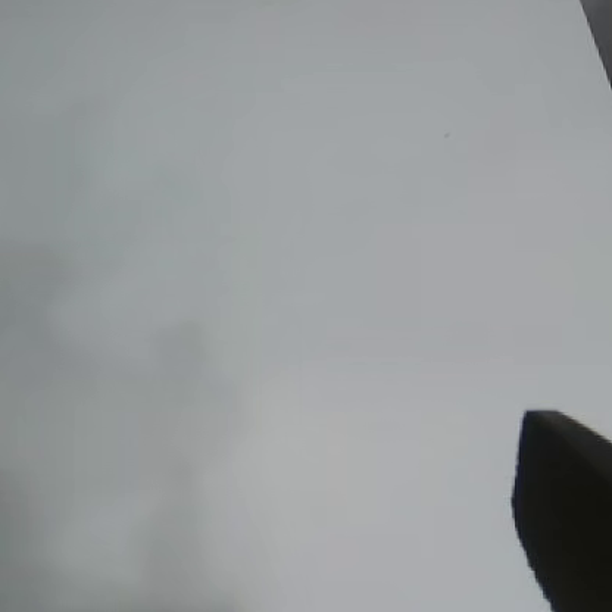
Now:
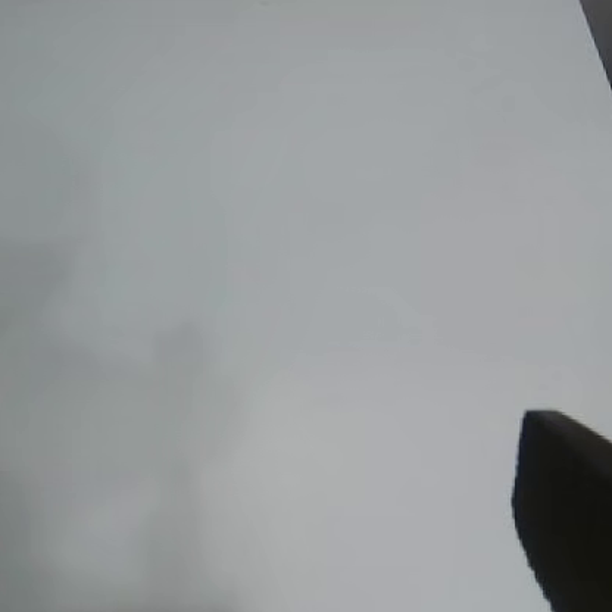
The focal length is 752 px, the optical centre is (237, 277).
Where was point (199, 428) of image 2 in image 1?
[198, 428]
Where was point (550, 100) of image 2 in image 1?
[551, 101]
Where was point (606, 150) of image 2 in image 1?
[607, 151]
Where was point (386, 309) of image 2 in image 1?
[386, 309]
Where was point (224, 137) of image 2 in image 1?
[224, 137]
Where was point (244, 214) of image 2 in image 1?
[245, 214]
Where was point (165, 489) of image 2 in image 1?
[164, 489]
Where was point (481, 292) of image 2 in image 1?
[481, 292]
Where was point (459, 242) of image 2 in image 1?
[459, 242]
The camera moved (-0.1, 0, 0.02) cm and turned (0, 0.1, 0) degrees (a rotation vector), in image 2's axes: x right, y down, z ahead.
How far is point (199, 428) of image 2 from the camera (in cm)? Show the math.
Same point in image 1: (198, 428)
Lens distortion: small
With the camera's turn undone = (198, 428) rotated by (0, -0.1, 0) degrees = (197, 428)
Shift in x = 197 − 199 = -2 px, too small to triangulate
Estimated depth ≈ 37.1 cm
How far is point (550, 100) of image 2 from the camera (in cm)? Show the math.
Same point in image 1: (551, 101)
Lens distortion: small
With the camera's turn undone = (551, 101) rotated by (0, -0.1, 0) degrees = (549, 101)
Shift in x = 549 − 550 = -1 px, too small to triangulate
Estimated depth ≈ 54.5 cm
